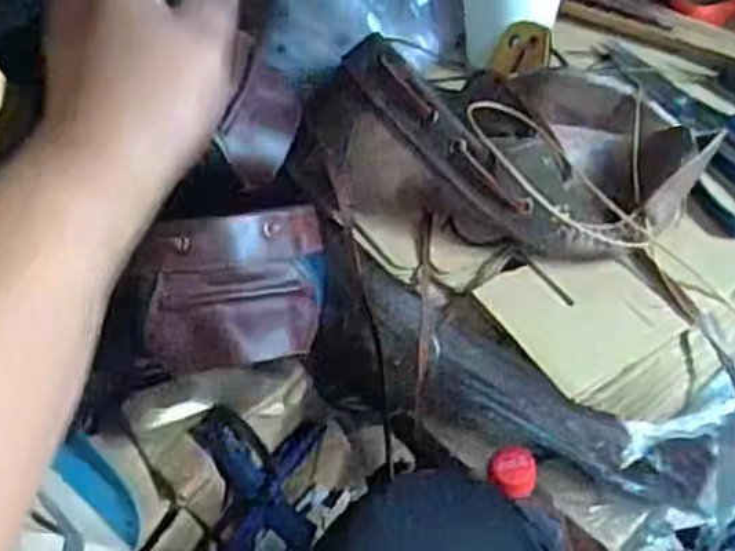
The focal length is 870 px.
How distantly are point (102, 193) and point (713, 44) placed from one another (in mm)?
418

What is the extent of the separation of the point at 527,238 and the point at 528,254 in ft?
0.04

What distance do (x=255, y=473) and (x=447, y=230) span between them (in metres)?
0.20

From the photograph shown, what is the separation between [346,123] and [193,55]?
0.16 m

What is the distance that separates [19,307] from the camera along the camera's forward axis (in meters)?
0.27

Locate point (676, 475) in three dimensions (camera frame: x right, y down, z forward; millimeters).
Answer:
(213, 138, 594)

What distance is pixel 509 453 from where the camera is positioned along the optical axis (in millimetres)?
563

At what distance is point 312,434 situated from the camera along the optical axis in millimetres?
571

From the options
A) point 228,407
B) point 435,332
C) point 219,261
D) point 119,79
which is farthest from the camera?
point 228,407

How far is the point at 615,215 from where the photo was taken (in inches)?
18.19

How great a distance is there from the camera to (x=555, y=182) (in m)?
0.46

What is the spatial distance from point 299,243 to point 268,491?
177mm

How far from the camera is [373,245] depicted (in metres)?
0.47

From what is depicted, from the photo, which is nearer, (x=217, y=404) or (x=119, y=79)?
(x=119, y=79)

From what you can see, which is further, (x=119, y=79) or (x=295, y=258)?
(x=295, y=258)

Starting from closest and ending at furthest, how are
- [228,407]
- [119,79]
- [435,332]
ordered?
[119,79]
[435,332]
[228,407]

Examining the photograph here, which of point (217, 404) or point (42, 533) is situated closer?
point (42, 533)

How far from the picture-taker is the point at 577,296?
45.7cm

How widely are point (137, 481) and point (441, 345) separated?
20.7 centimetres

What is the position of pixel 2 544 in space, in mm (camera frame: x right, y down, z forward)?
(-111, 82, 266)

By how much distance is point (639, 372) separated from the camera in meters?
0.44

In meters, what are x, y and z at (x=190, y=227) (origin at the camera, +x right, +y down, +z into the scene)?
(-0.086, -0.023, 0.428)

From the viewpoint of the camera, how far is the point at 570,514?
652mm
